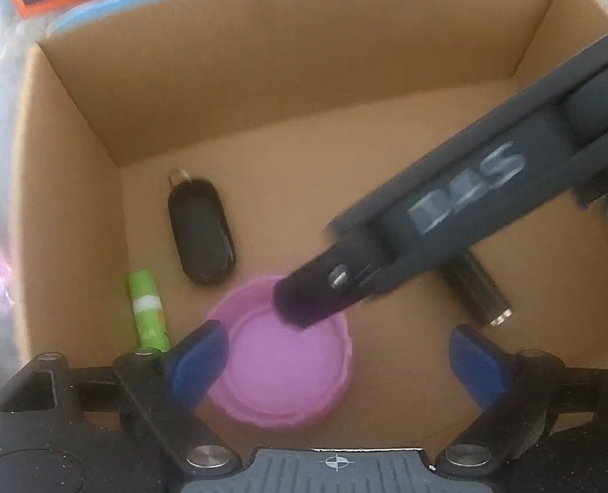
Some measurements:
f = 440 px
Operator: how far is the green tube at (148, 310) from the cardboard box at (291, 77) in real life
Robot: 136 millimeters
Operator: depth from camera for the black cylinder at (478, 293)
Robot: 208 millimeters
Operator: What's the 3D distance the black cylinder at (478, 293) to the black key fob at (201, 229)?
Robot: 144 millimeters
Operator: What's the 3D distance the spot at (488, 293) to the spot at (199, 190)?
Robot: 159 millimeters
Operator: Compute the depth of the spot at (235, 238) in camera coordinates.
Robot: 225 millimeters
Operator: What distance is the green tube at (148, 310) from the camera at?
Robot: 201 millimeters
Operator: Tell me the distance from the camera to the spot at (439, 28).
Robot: 205 millimeters
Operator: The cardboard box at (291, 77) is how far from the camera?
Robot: 212 millimeters
